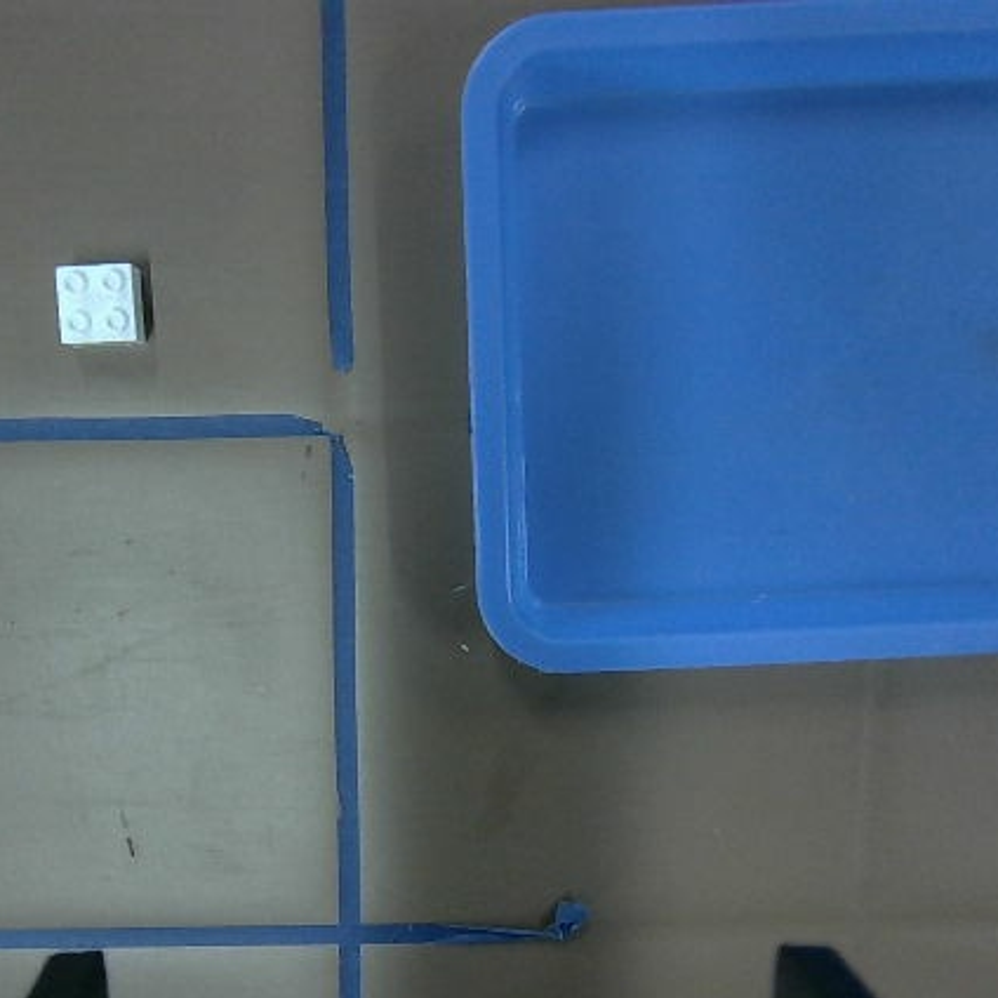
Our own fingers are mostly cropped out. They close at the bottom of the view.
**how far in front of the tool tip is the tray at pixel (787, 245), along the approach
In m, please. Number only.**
0.329

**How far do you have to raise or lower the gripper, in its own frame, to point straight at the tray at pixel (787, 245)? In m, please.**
0.160 up

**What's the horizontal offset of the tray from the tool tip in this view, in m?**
0.167 right

